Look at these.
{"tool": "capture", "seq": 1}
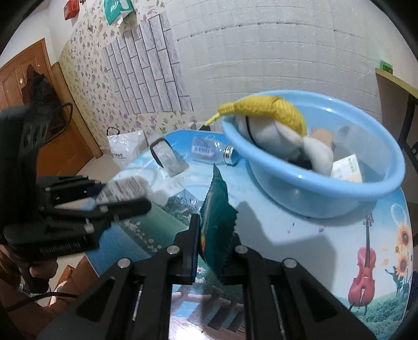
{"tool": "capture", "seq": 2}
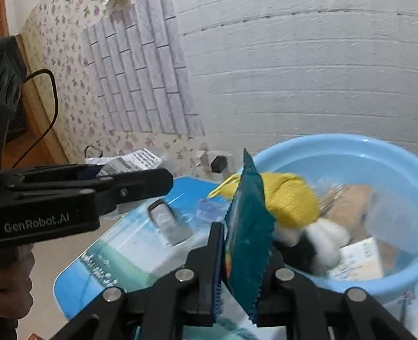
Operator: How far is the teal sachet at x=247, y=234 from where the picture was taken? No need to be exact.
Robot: From the viewpoint of this photo, the teal sachet at x=247, y=234 is 74mm away.
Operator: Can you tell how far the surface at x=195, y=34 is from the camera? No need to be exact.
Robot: The surface at x=195, y=34 lies at roughly 695mm from the camera.
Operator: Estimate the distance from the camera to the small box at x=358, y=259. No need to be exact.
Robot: The distance from the camera to the small box at x=358, y=259 is 167mm.
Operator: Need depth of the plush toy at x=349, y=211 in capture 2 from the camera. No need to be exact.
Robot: Relative to the camera, the plush toy at x=349, y=211 in capture 2 sits at a depth of 237mm.
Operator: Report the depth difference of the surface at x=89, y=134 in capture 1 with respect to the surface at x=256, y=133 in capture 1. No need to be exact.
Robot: With the surface at x=256, y=133 in capture 1 set to zero depth, the surface at x=89, y=134 in capture 1 sits at 1431mm.
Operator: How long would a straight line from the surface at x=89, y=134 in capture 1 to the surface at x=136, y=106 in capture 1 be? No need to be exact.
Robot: Straight-line distance, the surface at x=89, y=134 in capture 1 to the surface at x=136, y=106 in capture 1: 1153mm.
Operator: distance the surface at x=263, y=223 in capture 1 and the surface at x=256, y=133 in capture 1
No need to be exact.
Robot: The vector from the surface at x=263, y=223 in capture 1 to the surface at x=256, y=133 in capture 1 has a length of 104mm.
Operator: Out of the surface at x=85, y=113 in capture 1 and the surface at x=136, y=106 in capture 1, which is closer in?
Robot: In the comparison between the surface at x=85, y=113 in capture 1 and the surface at x=136, y=106 in capture 1, the closer to the camera is the surface at x=136, y=106 in capture 1.
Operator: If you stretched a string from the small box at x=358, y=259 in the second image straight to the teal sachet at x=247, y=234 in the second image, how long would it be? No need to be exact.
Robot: The actual distance between the small box at x=358, y=259 in the second image and the teal sachet at x=247, y=234 in the second image is close to 161mm.
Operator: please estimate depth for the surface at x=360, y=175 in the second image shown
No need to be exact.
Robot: Relative to the camera, the surface at x=360, y=175 in the second image shown sits at a depth of 291mm.
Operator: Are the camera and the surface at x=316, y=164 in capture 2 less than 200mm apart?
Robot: No.
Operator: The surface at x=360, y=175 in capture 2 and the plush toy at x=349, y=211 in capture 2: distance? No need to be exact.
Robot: Straight-line distance, the surface at x=360, y=175 in capture 2 to the plush toy at x=349, y=211 in capture 2: 88mm.
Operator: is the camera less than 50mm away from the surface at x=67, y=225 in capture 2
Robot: No.
